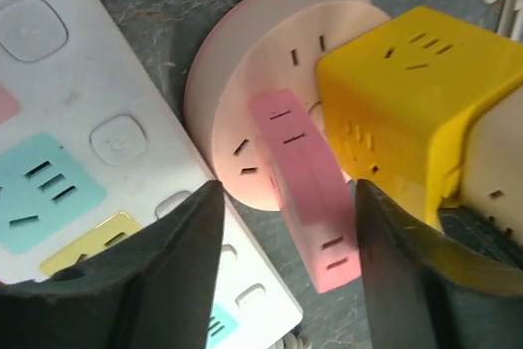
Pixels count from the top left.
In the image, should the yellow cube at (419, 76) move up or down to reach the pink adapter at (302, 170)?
down
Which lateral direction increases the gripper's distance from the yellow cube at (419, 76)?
left
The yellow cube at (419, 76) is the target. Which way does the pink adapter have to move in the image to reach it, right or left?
right
